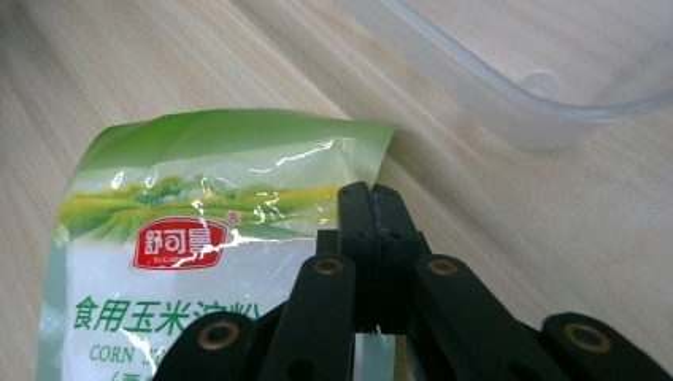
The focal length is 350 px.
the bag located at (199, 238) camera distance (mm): 125
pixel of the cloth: Can't see any cloth.
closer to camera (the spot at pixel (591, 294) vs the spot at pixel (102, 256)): spot at pixel (591, 294)
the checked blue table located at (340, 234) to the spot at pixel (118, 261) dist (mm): Not visible.
